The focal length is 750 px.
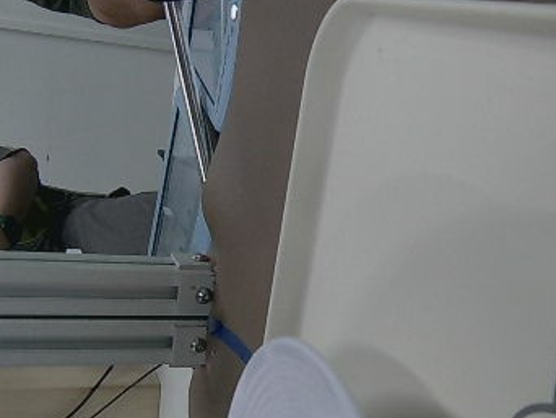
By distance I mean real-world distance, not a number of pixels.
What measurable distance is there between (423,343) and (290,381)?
0.05 m

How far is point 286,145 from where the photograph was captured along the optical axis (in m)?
0.36

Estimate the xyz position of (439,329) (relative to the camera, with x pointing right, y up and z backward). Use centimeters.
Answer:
(4.9, -3.6, -22.2)

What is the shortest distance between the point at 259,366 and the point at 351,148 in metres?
0.09

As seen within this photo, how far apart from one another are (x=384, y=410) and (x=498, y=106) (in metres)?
0.11

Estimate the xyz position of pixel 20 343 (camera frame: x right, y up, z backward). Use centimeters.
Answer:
(-14.6, -7.6, -42.3)

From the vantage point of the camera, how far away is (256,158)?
40.5cm

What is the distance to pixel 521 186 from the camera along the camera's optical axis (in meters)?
0.19

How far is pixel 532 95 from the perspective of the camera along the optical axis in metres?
0.19

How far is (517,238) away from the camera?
19.1cm

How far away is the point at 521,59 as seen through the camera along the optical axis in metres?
0.20

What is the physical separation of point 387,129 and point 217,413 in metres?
0.25

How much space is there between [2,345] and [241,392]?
183mm

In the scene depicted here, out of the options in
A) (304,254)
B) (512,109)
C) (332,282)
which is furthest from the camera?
(304,254)

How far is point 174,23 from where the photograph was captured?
2.848ft

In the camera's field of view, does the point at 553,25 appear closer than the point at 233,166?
Yes

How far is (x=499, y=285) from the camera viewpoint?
19.7cm

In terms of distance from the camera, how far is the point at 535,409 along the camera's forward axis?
179mm

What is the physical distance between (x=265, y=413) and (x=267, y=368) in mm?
17

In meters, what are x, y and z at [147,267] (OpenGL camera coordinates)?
(-0.077, -0.035, -0.445)

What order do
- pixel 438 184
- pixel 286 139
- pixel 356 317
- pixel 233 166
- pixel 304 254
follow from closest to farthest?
pixel 438 184 < pixel 356 317 < pixel 304 254 < pixel 286 139 < pixel 233 166

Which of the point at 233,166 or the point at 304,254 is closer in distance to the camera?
the point at 304,254

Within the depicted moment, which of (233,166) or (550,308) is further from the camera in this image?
(233,166)
